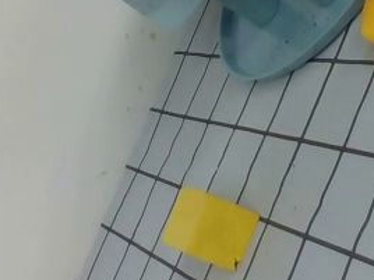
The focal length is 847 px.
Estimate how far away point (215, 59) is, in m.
0.619
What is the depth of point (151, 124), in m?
0.670
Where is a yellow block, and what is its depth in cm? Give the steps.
Position in the image: (209, 226)
Edges: (171, 213), (248, 244)
Size in pixels = √((248 - 171)² + (244 - 213)²) = 83 px
Real size ≈ 4.8 cm
Distance = focal length × real size / size in pixels = 847 × 4.8 / 83 = 49.0 cm
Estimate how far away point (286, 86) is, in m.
0.513
